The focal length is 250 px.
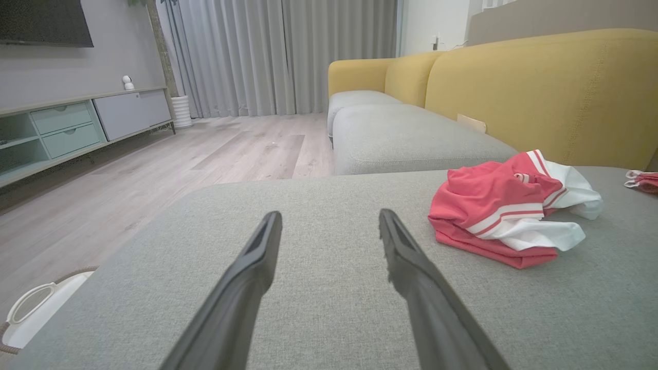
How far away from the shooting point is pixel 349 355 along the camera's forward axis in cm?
20.6

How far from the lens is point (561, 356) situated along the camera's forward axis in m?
0.194

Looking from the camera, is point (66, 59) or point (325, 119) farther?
point (325, 119)

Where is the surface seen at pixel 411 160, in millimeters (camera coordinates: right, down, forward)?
(241, -105, 734)

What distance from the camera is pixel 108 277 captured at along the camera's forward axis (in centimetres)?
30.3

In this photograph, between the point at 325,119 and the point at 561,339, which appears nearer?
the point at 561,339

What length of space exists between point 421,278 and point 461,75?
1412mm

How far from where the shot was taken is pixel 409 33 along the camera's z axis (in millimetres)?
2828

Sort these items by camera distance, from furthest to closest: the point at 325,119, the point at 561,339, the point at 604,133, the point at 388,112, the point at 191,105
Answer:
the point at 191,105, the point at 325,119, the point at 388,112, the point at 604,133, the point at 561,339

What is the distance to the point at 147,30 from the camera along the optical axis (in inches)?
111.44

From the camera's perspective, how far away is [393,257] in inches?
3.37

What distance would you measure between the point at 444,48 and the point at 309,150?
4.556 ft

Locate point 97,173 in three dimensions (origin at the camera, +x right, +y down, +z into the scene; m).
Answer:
(-1.659, -0.157, 1.732)

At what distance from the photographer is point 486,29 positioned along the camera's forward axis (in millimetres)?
1472

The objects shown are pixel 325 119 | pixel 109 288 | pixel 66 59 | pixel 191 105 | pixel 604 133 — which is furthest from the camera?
pixel 191 105

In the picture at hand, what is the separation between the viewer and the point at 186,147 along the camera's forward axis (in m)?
2.263

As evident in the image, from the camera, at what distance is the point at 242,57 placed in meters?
3.476

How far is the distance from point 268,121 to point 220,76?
1126 mm

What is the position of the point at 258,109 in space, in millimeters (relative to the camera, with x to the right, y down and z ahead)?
(-1064, -1306, 3785)

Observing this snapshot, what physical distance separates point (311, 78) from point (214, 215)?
12.018 feet

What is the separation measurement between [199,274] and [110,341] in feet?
0.315

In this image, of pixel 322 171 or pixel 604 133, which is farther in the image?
pixel 322 171

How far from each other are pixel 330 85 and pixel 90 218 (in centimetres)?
247.9
